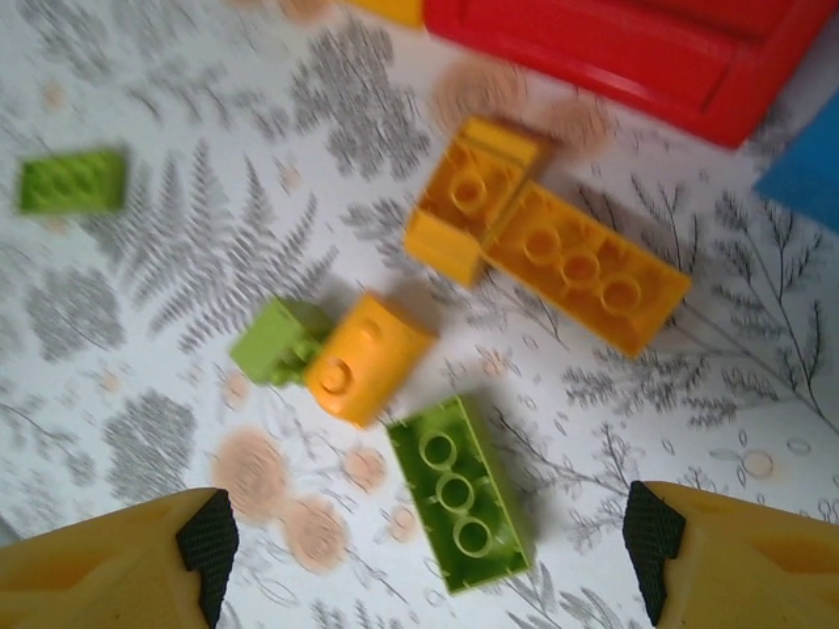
Suppose the robot wants the long orange-yellow brick @ (584, 273) to leave its view as fast as possible. Should it rotate the camera right or left?
Answer: left
If the small orange-yellow brick @ (367, 355) slid into the long orange-yellow brick @ (584, 273), which way would the long orange-yellow brick @ (584, 273) get knocked from the camera's view, left or right?
Answer: right
